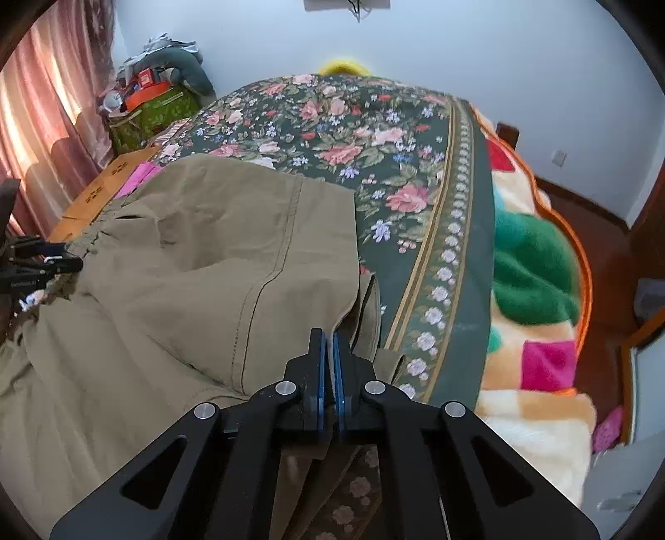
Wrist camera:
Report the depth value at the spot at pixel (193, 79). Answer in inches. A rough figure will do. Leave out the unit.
42
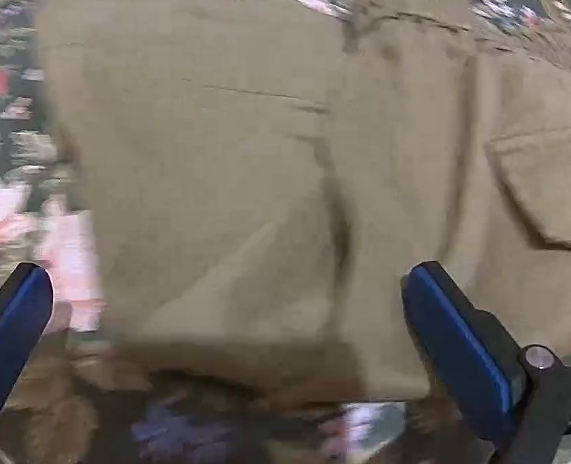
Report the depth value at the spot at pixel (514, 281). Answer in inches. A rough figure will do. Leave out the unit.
5
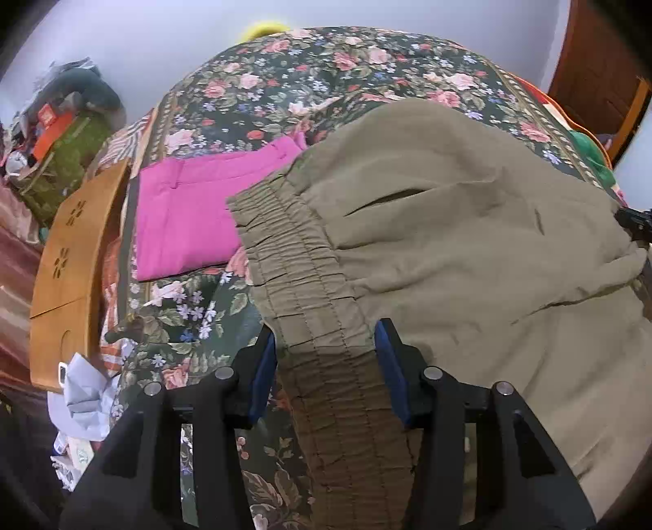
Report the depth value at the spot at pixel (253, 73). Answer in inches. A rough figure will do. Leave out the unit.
15
